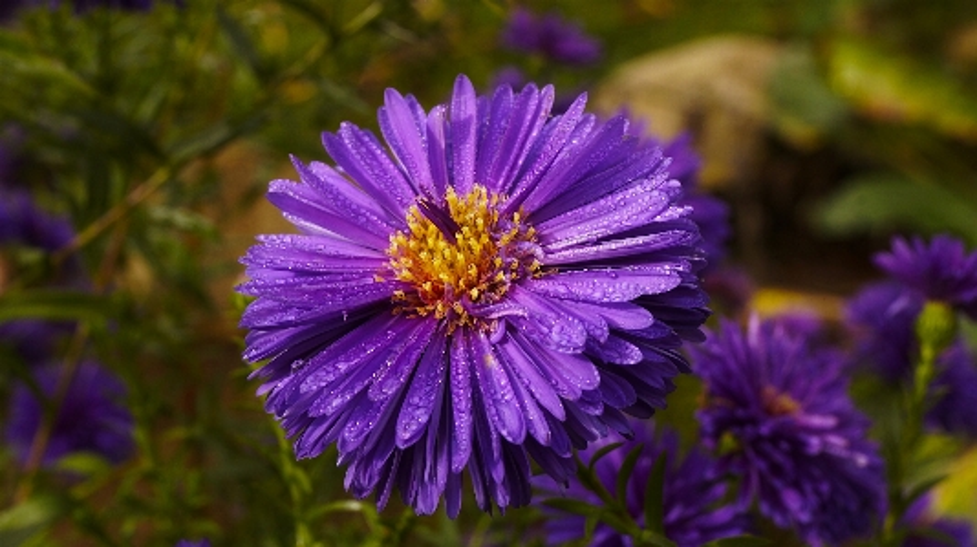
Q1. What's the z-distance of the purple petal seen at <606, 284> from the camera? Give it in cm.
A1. 10.7cm

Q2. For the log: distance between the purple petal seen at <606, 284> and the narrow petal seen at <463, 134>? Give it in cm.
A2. 2.0cm

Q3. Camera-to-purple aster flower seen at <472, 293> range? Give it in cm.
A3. 11.7cm

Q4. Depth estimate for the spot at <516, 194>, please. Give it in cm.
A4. 11.7cm

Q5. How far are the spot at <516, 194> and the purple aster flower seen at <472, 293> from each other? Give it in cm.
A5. 1.0cm

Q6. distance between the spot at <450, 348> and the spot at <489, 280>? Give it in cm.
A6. 1.0cm

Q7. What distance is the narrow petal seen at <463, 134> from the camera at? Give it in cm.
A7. 11.6cm

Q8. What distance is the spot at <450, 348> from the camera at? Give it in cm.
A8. 11.1cm

